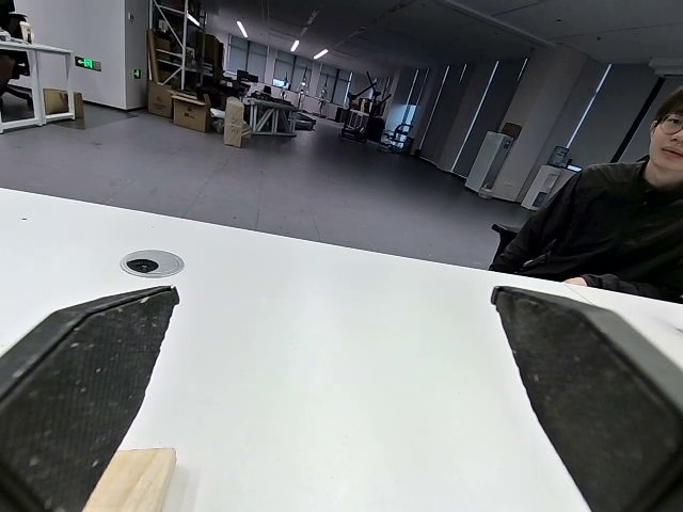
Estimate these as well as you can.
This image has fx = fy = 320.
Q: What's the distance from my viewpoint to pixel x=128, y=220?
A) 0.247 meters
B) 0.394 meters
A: B) 0.394 meters
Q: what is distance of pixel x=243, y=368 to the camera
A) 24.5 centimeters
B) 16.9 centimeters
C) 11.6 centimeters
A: A) 24.5 centimeters
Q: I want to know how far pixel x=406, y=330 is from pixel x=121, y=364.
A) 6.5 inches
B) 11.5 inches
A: B) 11.5 inches
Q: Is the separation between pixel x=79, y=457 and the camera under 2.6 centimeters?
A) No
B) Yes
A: A) No
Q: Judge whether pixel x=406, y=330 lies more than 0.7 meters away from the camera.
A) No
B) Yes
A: A) No
